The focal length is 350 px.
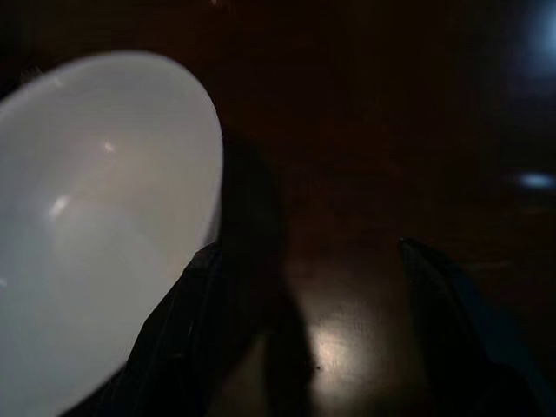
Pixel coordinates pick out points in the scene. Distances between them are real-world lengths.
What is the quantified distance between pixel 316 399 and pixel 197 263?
2.58 inches

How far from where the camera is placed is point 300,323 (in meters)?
0.126

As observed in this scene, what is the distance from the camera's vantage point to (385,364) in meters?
0.113

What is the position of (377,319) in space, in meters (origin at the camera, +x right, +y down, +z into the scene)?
(0.033, 0.040, 0.120)

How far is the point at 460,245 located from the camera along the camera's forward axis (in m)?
0.128

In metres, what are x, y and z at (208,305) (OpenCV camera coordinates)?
(-0.016, 0.022, 0.076)

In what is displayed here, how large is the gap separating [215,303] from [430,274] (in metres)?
0.051

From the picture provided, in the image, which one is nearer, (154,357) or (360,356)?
(154,357)

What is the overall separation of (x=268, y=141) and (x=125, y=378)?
0.130m

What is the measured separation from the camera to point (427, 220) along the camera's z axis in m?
0.135

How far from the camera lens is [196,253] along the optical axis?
0.095 m

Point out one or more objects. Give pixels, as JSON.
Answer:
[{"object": "bowl", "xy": [95, 216]}]

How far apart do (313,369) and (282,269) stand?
38 millimetres

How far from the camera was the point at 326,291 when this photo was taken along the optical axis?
5.12 inches

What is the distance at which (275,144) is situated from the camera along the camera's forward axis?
172 millimetres

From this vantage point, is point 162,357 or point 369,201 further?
point 369,201

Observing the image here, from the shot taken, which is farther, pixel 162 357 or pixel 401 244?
pixel 401 244

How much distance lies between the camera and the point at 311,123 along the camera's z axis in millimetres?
172
